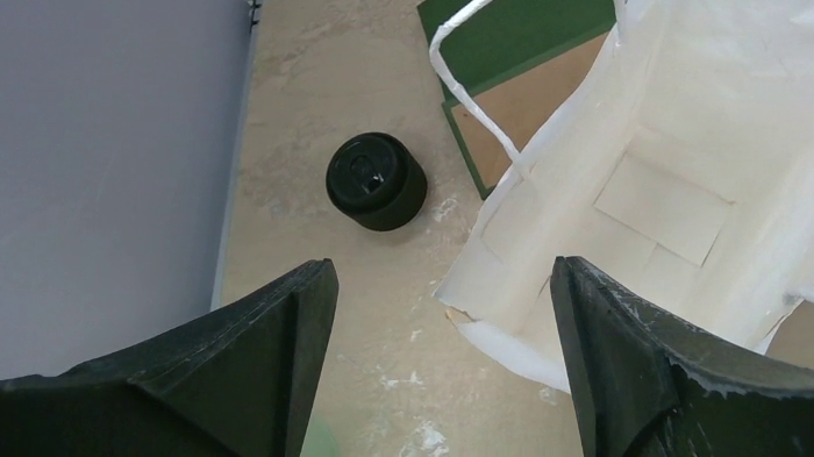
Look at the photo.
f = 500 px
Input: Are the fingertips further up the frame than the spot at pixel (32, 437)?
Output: yes
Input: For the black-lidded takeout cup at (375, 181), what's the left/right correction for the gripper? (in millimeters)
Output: 84 millimeters to the left
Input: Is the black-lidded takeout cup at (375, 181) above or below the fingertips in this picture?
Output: above
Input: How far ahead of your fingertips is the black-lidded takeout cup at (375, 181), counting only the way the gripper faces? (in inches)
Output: 9.3 inches
